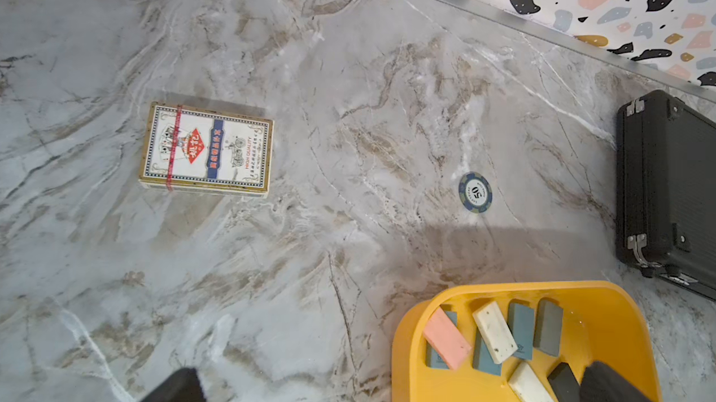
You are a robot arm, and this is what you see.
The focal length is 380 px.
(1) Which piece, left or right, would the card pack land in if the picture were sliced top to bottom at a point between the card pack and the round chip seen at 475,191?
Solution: left
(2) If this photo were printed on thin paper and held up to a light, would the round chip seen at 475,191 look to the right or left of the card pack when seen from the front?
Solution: right
